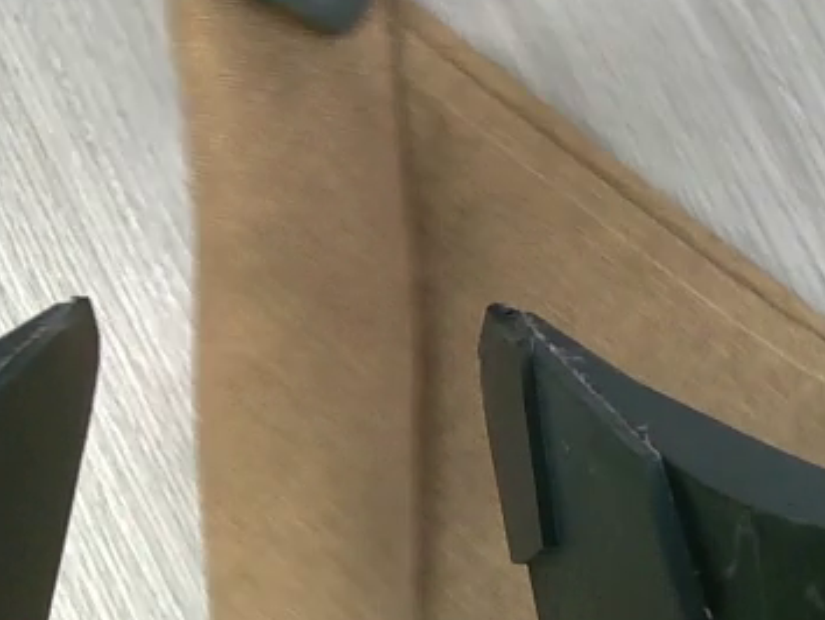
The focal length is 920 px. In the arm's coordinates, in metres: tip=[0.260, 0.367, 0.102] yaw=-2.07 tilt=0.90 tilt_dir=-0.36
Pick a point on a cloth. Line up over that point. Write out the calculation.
Cloth: pixel (388, 192)
Where the gripper would land: (336, 308)
Offset right in the image: about 0.011 m
Offset up in the image: about 0.026 m
Image right, in the arm's axes = (cos(yaw), sin(yaw)) = (cos(-2.07), sin(-2.07)) = (-0.479, -0.878)
Image up, in the arm's axes = (-sin(yaw), cos(yaw)) = (0.878, -0.479)
Move = offset right * image right + offset up * image up = 0.011 * (-0.479, -0.878) + 0.026 * (0.878, -0.479) = (0.018, -0.022) m
New position = tip + move = (0.260, 0.367) + (0.018, -0.022) = (0.278, 0.345) m
Length of the move = sqrt(0.018^2 + (-0.022)^2) = 0.028 m
Lined up before moving (within 0.02 m)? 0.028 >= 0.02, so no
